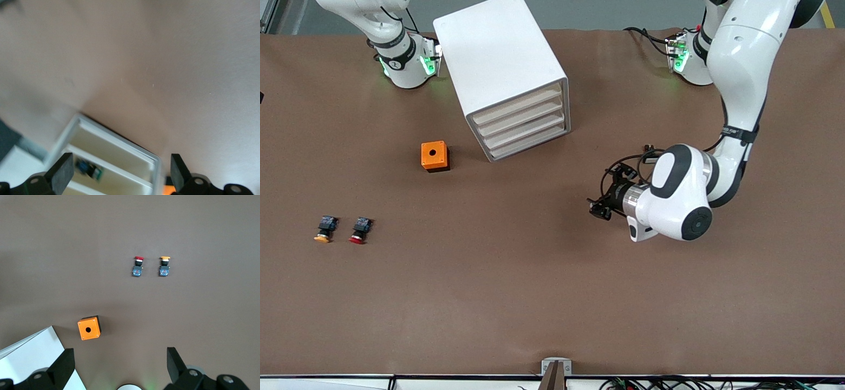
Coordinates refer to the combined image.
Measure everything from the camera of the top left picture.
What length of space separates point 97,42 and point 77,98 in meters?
0.177

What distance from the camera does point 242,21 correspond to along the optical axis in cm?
18.3

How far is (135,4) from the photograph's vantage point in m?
0.205

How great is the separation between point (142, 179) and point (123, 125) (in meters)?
0.164

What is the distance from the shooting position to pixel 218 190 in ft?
0.332

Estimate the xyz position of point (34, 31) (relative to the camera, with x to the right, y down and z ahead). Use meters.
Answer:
(-0.162, -0.112, 0.284)

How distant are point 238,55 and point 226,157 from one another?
28.3cm

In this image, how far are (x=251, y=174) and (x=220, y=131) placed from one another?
19.8 centimetres

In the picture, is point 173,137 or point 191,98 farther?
point 173,137

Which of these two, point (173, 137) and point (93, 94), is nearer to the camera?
point (93, 94)

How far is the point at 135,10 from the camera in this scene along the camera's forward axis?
20.9cm

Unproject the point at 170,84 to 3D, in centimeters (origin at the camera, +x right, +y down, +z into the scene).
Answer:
(6.9, -2.2, 28.0)

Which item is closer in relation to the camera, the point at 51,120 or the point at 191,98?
the point at 191,98

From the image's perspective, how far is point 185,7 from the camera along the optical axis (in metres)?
0.190

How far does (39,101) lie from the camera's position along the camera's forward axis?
1.503 feet

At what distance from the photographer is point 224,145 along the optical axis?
0.357m

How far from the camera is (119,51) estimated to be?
0.262 metres
